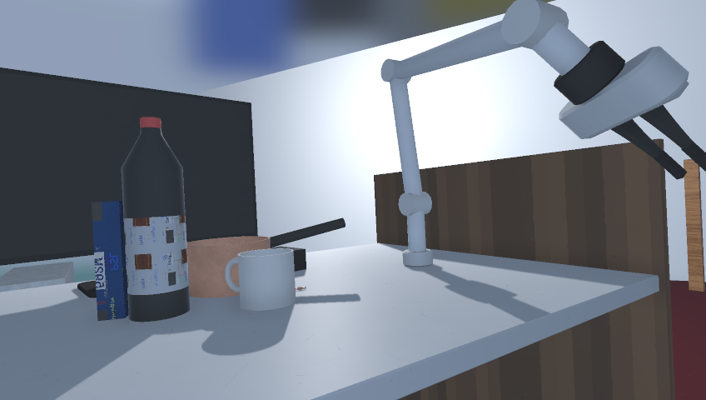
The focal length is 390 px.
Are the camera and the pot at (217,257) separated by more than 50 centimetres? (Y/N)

Y

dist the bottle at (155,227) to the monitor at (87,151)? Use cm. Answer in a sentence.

The Euclidean distance from the bottle at (155,227) to the monitor at (87,151) measures 37.7 centimetres.

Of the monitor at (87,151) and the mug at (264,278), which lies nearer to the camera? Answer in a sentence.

Between the monitor at (87,151) and the mug at (264,278), the one more in the foreground is the mug.

